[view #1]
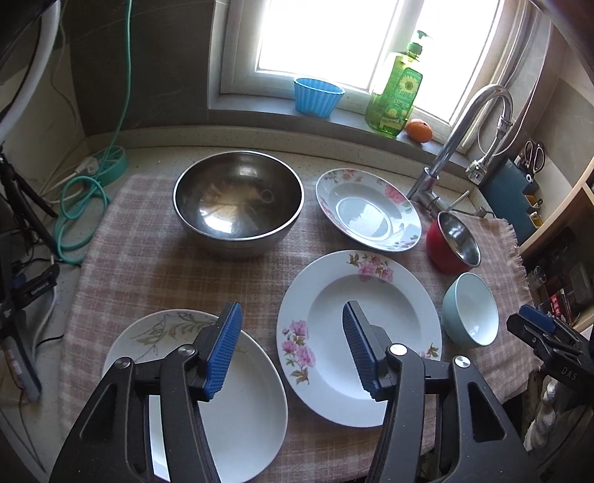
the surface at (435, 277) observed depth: 29.7 centimetres
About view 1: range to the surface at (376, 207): 34.8 centimetres
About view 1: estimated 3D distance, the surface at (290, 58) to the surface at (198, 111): 24.6 centimetres
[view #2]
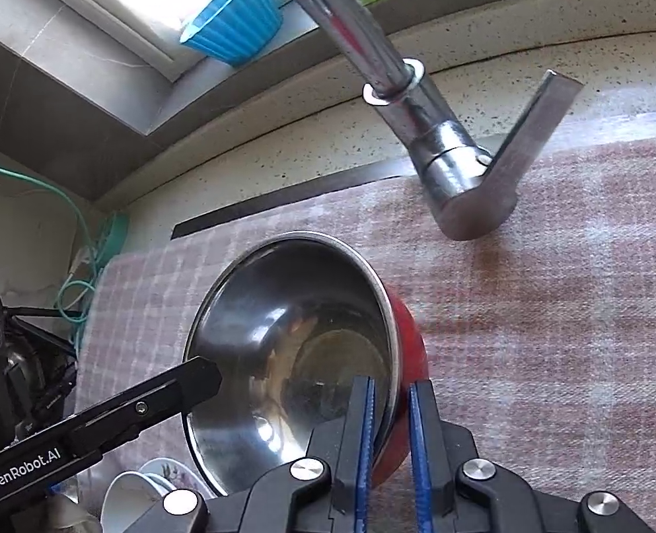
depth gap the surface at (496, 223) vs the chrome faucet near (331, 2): 4.7 centimetres
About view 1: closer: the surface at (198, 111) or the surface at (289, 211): the surface at (289, 211)
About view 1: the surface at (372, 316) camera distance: 24.5 centimetres
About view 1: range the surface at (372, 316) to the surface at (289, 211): 15.2 centimetres
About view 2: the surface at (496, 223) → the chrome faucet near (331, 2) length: 13.6 centimetres
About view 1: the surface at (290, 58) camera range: 39.3 centimetres
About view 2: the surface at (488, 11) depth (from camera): 25.5 centimetres
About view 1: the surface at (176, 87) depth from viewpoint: 31.2 centimetres
